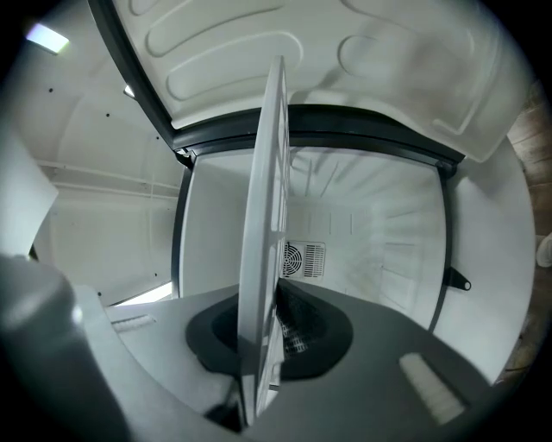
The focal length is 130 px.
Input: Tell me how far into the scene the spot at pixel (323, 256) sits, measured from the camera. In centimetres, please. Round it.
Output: approx. 34 centimetres
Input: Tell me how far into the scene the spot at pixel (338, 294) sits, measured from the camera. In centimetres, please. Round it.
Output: approx. 7 centimetres
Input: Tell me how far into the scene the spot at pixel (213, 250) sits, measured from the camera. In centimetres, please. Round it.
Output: approx. 26 centimetres
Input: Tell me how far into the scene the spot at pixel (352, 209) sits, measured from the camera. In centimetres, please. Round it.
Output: approx. 34 centimetres
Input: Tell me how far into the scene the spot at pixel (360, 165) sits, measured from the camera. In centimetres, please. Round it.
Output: approx. 18 centimetres
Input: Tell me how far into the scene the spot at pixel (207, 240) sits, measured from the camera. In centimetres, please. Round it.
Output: approx. 24 centimetres
